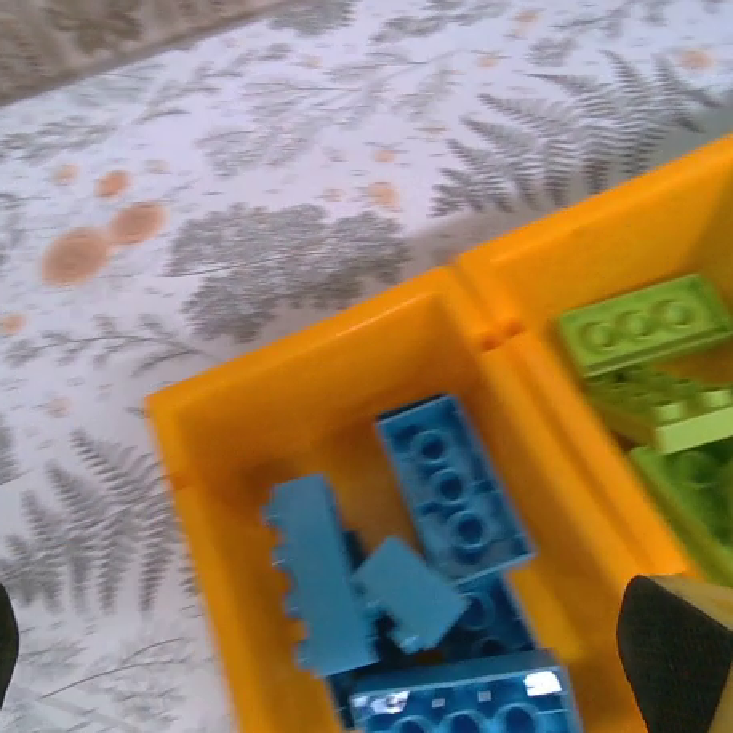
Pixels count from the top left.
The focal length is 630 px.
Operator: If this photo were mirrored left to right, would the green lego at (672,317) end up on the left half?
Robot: yes
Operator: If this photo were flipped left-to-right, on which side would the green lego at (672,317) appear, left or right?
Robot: left
